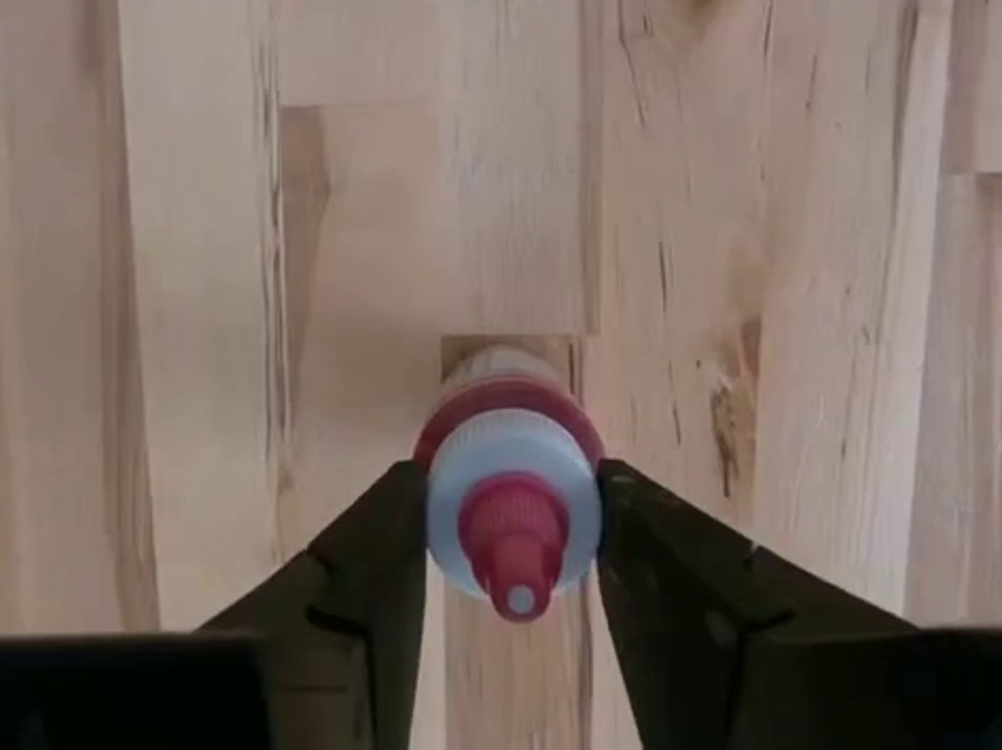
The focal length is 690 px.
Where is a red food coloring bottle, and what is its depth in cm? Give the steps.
Position in the image: (507, 492)
Opposite edges: (428, 485), (594, 485)
Size in pixels = 594 − 428 = 166 px
True size ≈ 2.3 cm
Depth = focal length × true size / size in pixels = 690 × 2.3 / 166 = 9.6 cm
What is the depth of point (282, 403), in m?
0.195
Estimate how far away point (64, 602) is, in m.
0.206
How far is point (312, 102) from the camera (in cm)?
18.6
